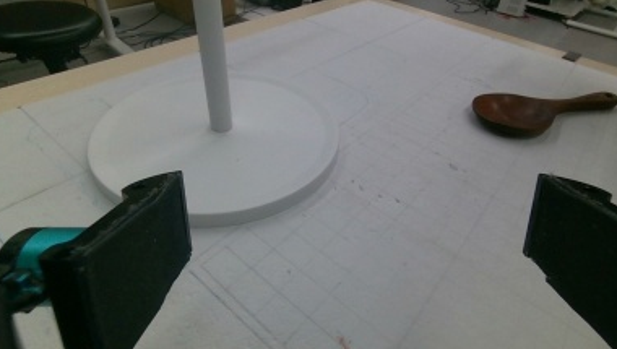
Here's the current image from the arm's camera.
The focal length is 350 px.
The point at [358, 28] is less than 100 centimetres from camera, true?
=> Yes
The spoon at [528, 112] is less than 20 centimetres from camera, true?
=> No
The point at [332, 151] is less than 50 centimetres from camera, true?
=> Yes
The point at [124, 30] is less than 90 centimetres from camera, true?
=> No
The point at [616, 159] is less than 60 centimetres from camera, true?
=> Yes
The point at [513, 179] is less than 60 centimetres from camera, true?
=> Yes
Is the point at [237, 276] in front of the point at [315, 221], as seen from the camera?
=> Yes
